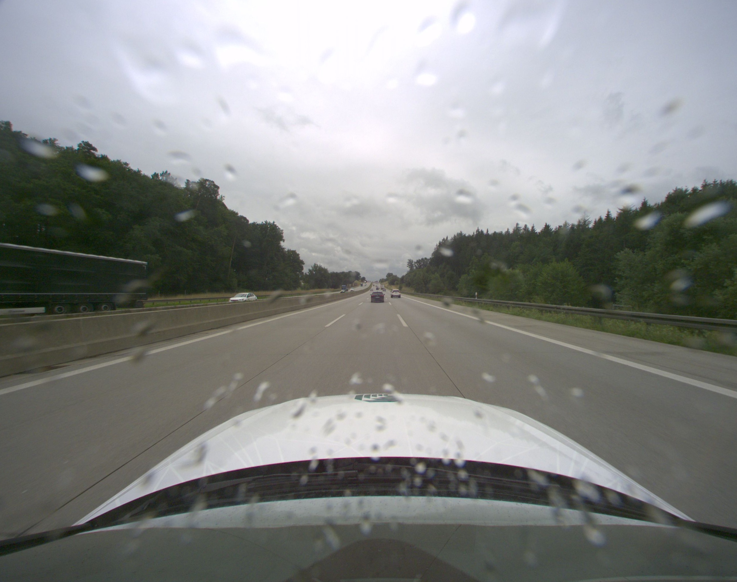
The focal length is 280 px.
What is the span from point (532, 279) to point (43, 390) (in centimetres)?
5405

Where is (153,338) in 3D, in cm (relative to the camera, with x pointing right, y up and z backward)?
(-713, -156, -895)

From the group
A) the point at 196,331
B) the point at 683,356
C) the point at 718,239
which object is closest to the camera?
the point at 683,356

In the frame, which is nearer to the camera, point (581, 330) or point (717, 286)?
point (581, 330)

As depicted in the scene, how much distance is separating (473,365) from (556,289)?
44.2 metres

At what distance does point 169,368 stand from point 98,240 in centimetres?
6396

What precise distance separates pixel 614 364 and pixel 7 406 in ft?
32.7

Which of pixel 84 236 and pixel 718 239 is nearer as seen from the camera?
pixel 718 239

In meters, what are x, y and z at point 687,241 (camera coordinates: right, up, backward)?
(29.56, 4.46, -25.96)

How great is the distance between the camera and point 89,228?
49.7 m

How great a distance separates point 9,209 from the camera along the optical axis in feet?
137

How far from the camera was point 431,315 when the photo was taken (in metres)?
16.6

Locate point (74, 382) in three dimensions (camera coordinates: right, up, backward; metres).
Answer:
(-5.19, -1.59, -4.77)

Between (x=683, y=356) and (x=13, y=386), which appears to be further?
(x=683, y=356)

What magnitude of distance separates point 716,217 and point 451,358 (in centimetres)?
3519

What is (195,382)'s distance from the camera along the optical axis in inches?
186

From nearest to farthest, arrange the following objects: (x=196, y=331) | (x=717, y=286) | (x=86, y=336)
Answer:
1. (x=86, y=336)
2. (x=196, y=331)
3. (x=717, y=286)

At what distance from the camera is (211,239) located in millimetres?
71321

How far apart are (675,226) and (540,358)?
33287 millimetres

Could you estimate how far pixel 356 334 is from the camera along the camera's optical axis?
32.2ft

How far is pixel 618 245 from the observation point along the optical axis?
59.7 meters

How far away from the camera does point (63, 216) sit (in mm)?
43170

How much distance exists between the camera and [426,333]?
9826 mm
